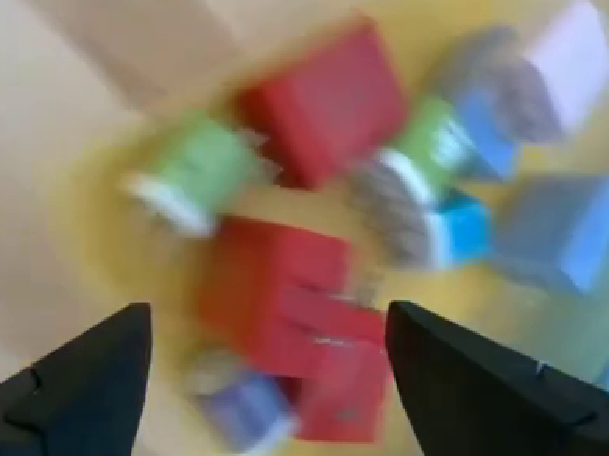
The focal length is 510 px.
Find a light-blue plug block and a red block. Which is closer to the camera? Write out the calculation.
Light-blue plug block: at (558, 238), depth ≈ 24.1 cm
Red block: at (326, 108), depth ≈ 18.2 cm
Compare the depths: 18.2 < 24.1
Closer to the camera: red block
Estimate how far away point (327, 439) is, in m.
0.198
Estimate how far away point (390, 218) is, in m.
0.223
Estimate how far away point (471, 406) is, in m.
0.076
